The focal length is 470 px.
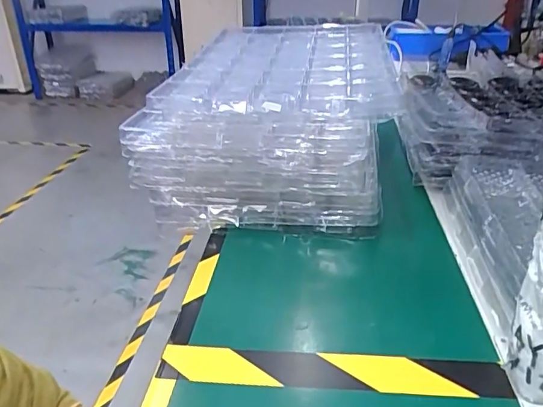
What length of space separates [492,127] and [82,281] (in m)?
1.601

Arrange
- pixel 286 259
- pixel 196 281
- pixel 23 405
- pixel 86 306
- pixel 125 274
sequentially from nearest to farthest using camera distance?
pixel 23 405 → pixel 196 281 → pixel 286 259 → pixel 86 306 → pixel 125 274

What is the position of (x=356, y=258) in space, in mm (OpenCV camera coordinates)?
(112, 72, 618)

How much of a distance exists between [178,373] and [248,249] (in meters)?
0.249

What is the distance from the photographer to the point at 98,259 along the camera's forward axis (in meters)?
1.996

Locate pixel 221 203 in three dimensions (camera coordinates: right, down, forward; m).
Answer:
(-0.065, 0.000, 0.616)

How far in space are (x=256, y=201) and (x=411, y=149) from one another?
30.3 cm

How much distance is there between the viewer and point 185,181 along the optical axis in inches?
23.33

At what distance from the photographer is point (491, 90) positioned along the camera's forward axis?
36.31 inches

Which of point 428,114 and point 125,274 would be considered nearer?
point 428,114

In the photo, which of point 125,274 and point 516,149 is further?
point 125,274

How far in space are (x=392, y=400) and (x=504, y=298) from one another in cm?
15.1

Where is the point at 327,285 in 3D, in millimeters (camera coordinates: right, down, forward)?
(78, 113, 650)

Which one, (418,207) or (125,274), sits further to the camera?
(125,274)

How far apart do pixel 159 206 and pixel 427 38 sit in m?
1.742

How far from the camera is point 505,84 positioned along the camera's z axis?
92.0 cm

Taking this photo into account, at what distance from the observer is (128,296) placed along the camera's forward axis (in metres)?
1.724

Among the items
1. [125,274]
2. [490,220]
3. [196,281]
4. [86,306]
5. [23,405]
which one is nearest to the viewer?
[23,405]

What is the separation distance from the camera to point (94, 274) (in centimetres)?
185.0

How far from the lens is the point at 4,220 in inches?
89.03

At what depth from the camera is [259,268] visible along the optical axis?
2.141 ft

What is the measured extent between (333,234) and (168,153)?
0.753 ft

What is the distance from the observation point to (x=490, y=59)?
1276mm
